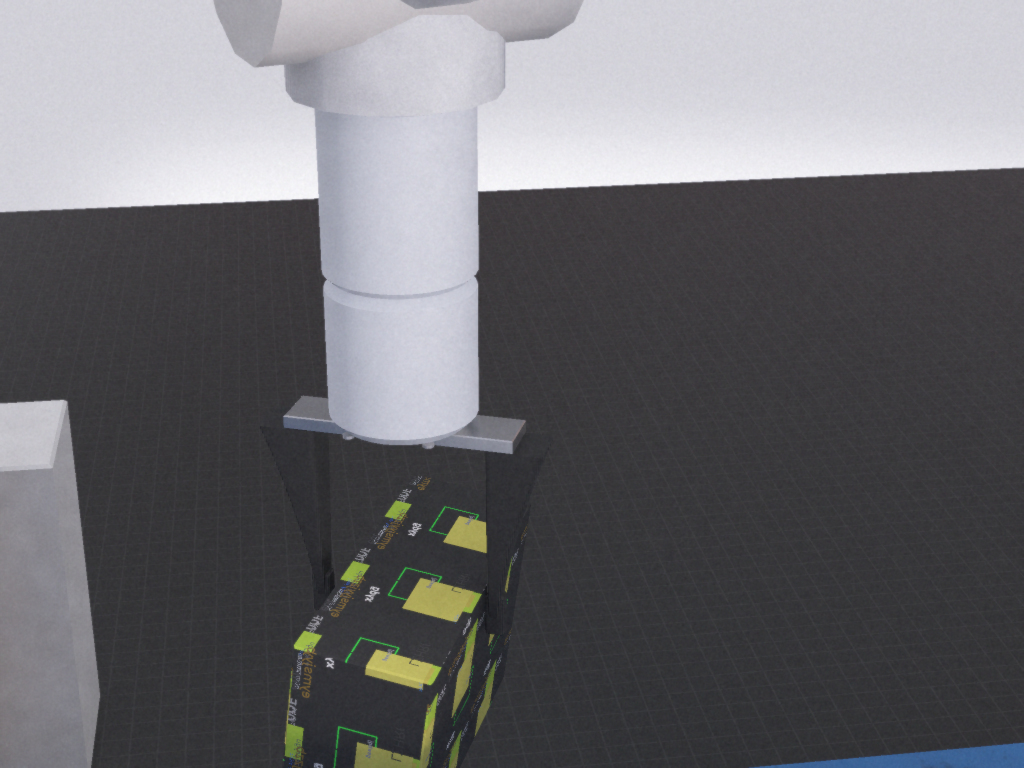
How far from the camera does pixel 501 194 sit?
14.863 ft

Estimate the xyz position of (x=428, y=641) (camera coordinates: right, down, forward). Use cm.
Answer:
(-3.4, 10.4, 69.8)

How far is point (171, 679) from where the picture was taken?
242.1cm

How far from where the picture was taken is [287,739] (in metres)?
0.702

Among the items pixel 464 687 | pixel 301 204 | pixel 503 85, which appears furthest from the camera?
pixel 301 204

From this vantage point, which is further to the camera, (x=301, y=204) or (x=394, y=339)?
(x=301, y=204)

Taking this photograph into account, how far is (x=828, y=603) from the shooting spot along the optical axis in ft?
8.566

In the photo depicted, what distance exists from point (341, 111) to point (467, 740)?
0.308m

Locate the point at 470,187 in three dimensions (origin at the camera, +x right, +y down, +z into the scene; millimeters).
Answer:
(-16, -76, 668)

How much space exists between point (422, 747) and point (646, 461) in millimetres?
2391

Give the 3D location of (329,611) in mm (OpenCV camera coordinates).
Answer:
(-75, 93, 708)

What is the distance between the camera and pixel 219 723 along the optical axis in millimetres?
2323

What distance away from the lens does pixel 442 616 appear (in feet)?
2.348

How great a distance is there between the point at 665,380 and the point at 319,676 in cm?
273.9

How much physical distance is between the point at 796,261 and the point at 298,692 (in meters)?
3.458

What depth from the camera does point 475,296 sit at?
2.270 ft

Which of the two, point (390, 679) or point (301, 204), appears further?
point (301, 204)

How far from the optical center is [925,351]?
11.589ft

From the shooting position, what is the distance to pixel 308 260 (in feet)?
13.290

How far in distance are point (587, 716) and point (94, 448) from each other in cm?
119.8

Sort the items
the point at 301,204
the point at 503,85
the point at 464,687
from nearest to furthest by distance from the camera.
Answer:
the point at 503,85
the point at 464,687
the point at 301,204

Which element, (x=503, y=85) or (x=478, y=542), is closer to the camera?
(x=503, y=85)

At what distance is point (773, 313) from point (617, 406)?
0.611 m
